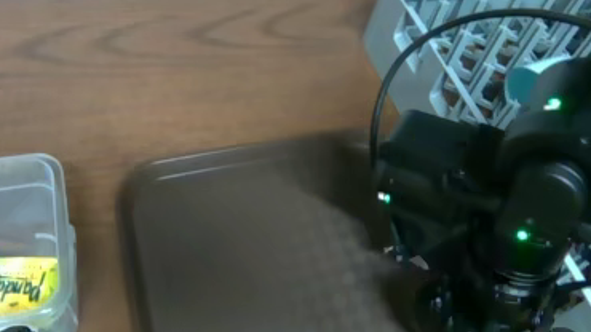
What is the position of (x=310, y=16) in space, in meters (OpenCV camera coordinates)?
(0.020, -0.199, 0.694)

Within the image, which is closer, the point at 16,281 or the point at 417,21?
the point at 16,281

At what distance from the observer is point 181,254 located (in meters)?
0.47

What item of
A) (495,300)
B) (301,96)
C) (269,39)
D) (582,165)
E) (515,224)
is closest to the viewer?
(582,165)

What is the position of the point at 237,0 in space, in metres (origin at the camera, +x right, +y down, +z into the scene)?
(-0.078, -0.220, 0.692)

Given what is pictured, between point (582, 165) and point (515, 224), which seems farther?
point (515, 224)

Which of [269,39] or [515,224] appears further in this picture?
[269,39]

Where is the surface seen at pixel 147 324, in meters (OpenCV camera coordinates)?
(-0.123, 0.133, 0.430)

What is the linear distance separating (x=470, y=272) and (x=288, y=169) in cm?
24.6

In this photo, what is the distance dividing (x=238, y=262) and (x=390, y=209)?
0.615 feet

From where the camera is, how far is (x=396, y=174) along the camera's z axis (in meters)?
0.32

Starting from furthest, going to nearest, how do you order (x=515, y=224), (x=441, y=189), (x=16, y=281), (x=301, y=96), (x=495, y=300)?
(x=301, y=96) > (x=16, y=281) > (x=495, y=300) > (x=441, y=189) > (x=515, y=224)

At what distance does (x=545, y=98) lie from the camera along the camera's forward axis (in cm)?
27.0

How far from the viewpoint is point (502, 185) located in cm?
28.6

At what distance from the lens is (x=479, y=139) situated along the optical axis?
12.21 inches

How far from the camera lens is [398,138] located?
315mm

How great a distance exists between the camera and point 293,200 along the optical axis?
52.3cm

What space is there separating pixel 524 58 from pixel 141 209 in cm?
52.0

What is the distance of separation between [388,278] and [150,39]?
39.4 centimetres

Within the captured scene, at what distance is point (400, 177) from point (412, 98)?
28.5cm

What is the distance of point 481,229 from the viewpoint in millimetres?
308

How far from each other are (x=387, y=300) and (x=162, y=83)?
340 millimetres

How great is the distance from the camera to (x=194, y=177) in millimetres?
521
